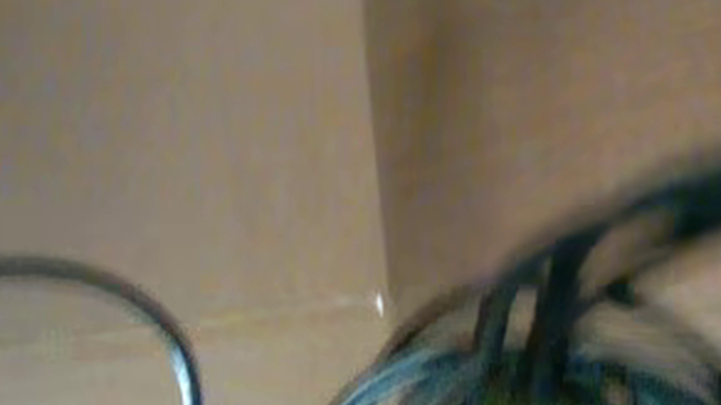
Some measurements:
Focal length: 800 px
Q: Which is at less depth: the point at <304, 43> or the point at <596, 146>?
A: The point at <596, 146>.
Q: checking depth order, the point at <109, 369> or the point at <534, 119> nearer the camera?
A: The point at <534, 119>.
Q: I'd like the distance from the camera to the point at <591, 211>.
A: 52.7 centimeters.
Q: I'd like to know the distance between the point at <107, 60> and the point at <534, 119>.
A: 52.1 centimeters.
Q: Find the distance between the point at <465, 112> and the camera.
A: 71.6 centimeters.
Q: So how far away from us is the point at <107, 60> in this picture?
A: 91.8 centimeters.
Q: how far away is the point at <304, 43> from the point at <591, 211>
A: 52.9 centimeters.
